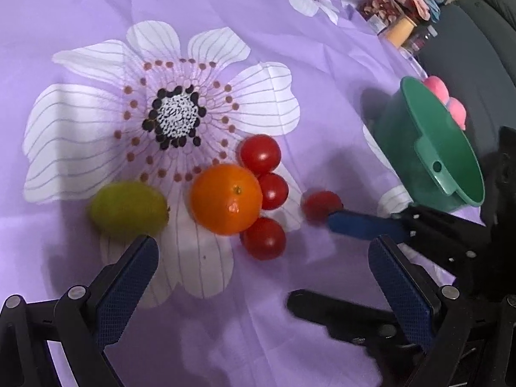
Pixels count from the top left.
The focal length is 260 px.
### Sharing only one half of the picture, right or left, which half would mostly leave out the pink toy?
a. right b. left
b

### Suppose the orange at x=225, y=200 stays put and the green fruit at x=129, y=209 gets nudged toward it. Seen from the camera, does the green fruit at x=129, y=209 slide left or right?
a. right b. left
a

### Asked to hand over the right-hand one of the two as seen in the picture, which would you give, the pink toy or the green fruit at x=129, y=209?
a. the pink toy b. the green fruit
a

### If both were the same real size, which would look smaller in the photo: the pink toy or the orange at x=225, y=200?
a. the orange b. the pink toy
b

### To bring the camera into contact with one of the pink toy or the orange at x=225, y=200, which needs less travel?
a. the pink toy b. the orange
b

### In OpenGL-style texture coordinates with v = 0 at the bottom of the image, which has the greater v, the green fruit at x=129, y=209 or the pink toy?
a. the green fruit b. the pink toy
b

